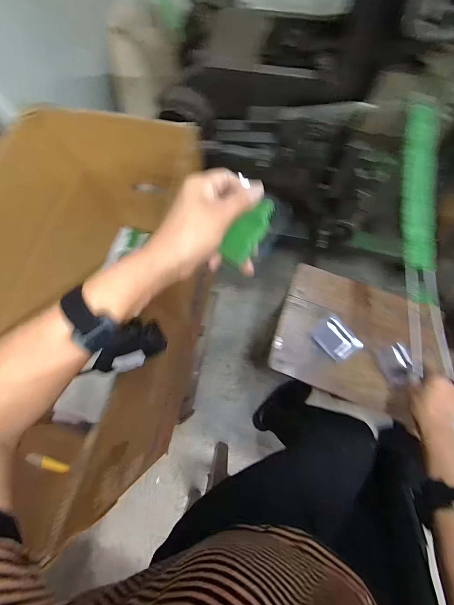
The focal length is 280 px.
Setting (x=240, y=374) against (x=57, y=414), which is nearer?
(x=57, y=414)

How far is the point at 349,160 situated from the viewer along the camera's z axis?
2.068 feet

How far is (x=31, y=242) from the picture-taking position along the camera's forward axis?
0.574 meters

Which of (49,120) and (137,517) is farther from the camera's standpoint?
(137,517)

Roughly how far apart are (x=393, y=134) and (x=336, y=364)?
17.70 inches

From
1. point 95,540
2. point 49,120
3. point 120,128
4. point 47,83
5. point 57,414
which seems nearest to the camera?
point 49,120

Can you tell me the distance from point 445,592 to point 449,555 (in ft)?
0.131

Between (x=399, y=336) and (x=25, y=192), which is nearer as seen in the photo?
(x=25, y=192)

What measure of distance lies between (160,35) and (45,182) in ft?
2.197

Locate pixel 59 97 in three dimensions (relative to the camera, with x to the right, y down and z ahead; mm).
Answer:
(-541, -664, 862)

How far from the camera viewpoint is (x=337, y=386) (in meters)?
0.576

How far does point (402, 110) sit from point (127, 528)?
1.328 meters

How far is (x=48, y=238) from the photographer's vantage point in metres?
0.614

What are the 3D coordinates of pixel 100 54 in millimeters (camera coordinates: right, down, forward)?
(-427, -839, 894)

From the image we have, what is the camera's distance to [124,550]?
930 millimetres

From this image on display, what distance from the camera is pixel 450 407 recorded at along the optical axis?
44.4 centimetres

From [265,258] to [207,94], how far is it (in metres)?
0.574

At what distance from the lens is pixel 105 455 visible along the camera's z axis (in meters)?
0.352

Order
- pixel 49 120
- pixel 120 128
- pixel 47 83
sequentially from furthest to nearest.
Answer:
1. pixel 47 83
2. pixel 120 128
3. pixel 49 120

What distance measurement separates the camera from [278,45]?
54.1cm

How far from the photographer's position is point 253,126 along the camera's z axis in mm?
581

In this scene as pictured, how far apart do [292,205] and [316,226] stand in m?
0.116

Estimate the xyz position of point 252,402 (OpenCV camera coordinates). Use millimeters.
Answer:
(93, 356, 1022)
